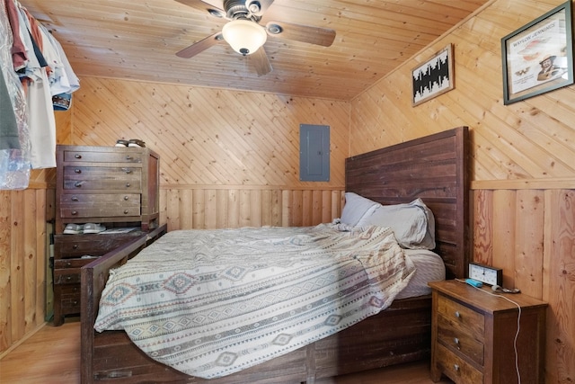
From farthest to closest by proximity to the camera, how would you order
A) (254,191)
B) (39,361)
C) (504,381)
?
1. (254,191)
2. (39,361)
3. (504,381)

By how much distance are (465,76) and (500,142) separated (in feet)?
1.93

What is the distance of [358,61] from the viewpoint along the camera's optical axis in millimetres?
2574

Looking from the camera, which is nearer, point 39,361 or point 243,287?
point 243,287

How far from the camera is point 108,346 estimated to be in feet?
4.25

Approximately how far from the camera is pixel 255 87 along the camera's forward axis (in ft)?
10.6

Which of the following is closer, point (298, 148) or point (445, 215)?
point (445, 215)

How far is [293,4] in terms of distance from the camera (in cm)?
178

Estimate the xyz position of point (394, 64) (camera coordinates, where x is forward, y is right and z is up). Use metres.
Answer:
(2.62, 1.07, 1.27)

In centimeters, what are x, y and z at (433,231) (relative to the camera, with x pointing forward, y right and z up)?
(205, 114, -31)

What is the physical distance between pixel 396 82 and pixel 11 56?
2917 millimetres

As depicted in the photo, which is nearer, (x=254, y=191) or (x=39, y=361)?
(x=39, y=361)

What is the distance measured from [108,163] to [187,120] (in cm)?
108

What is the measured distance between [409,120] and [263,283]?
2.09m

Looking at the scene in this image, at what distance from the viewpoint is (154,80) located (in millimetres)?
3027

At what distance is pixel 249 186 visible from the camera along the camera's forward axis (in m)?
3.32

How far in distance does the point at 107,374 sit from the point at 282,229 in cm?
185

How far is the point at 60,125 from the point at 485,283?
155 inches

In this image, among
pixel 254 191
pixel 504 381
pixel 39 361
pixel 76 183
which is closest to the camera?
pixel 504 381

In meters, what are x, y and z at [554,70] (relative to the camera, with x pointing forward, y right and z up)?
(1.40, 1.42, 0.65)

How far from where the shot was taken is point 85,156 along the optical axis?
91.3 inches

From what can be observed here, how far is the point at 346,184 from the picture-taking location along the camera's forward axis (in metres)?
3.58

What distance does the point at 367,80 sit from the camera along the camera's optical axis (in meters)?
3.00
